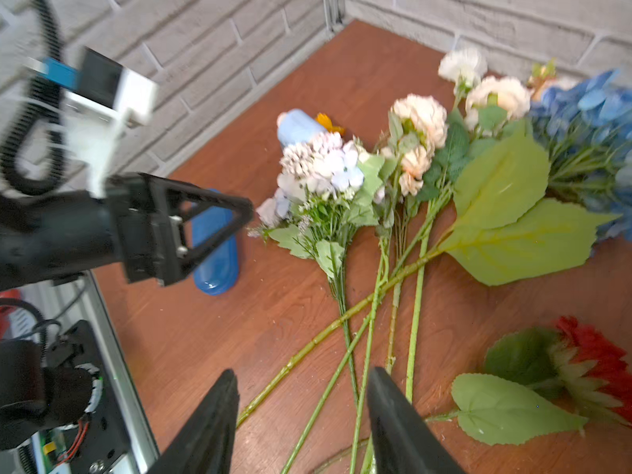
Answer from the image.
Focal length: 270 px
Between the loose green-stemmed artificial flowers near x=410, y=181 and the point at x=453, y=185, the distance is 63 mm.
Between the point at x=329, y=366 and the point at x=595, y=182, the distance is 349 mm.
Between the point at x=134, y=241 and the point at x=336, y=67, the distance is 504 mm.
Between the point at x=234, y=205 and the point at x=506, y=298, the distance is 313 mm.
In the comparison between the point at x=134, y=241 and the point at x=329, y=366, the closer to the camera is the point at x=134, y=241.
